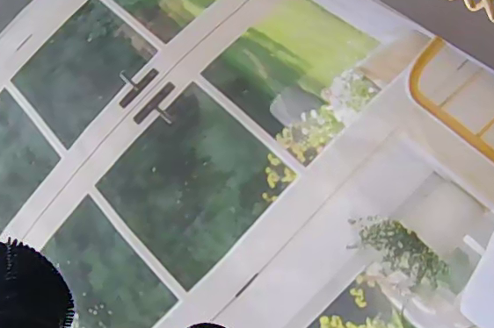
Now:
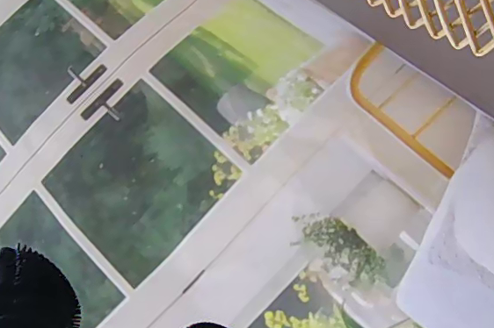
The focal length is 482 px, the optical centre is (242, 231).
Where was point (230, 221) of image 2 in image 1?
[284, 224]
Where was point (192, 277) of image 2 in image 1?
[245, 281]
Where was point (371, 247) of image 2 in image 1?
[432, 251]
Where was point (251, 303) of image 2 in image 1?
[306, 308]
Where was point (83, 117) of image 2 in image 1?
[136, 121]
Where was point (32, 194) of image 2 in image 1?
[87, 197]
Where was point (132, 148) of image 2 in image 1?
[185, 152]
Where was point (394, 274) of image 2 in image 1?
[457, 279]
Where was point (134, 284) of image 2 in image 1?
[188, 287]
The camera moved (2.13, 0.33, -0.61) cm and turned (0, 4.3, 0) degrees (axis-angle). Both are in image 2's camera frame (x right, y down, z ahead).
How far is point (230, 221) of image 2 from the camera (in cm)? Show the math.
In image 1: (284, 224)
Lens distortion: small
Corrected for the turn = (284, 224) rotated by (0, -4.3, 0) degrees = (248, 224)
Disparity in x = 248 - 230 = 18 px
Pixels from centre = 248 - 242 = 6 px
Depth = (focal length × move right - pixels from centre × move ahead) / disparity = (482 × 2.13 - 6 × (-0.61)) / 18 = (1026.66 - (-3.66)) / 18 = 1030.32 / 18 = 57.2 cm
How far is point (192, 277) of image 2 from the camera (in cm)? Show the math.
In image 1: (245, 281)
Lens distortion: small
Corrected for the turn = (245, 281) rotated by (0, -4.3, 0) degrees = (209, 281)
Disparity in x = 209 - 192 = 17 px
Pixels from centre = 209 - 242 = -33 px
Depth = (focal length × move right - pixels from centre × move ahead) / disparity = (482 × 2.13 - (-33) × (-0.61)) / 17 = (1026.66 - 20.13) / 17 = 1006.53 / 17 = 59.2 cm
